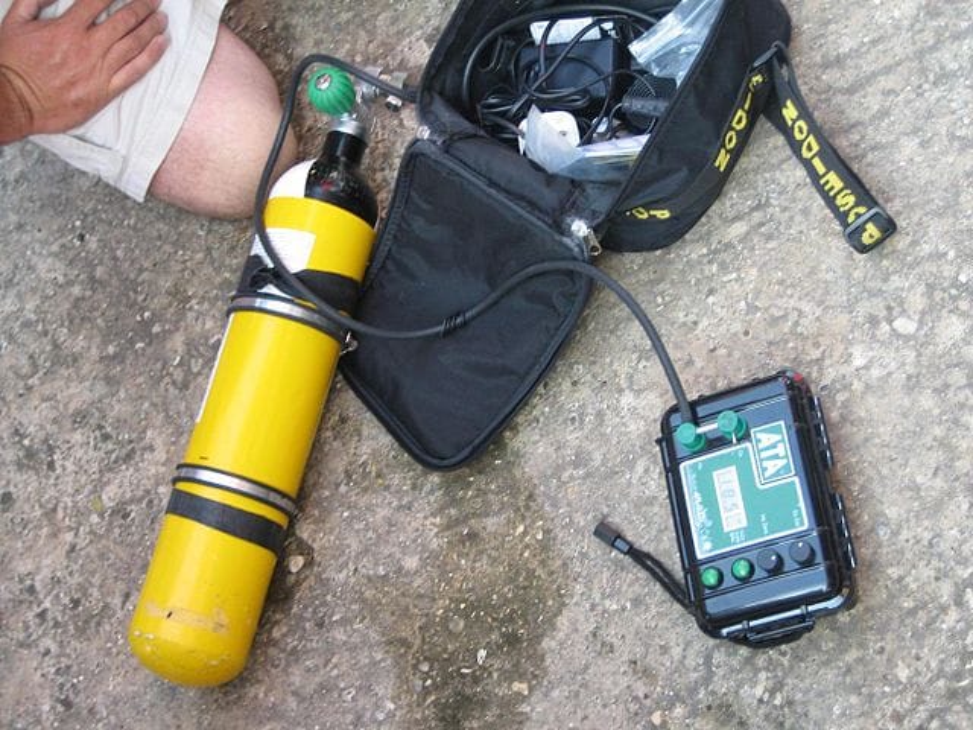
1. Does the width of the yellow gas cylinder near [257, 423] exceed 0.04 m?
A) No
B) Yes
B
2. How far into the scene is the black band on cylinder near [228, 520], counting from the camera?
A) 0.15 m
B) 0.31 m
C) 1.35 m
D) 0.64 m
C
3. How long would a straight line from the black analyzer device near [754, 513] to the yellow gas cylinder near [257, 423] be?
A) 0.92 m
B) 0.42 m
B
